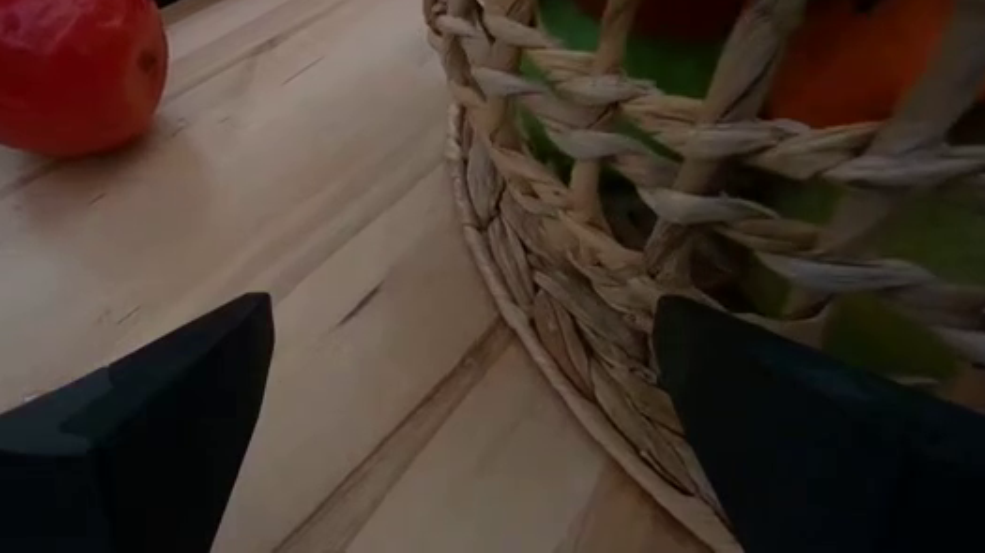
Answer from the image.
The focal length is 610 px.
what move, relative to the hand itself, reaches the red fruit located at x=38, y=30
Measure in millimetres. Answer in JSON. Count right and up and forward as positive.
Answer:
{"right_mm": -133, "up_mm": 47, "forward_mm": 104}
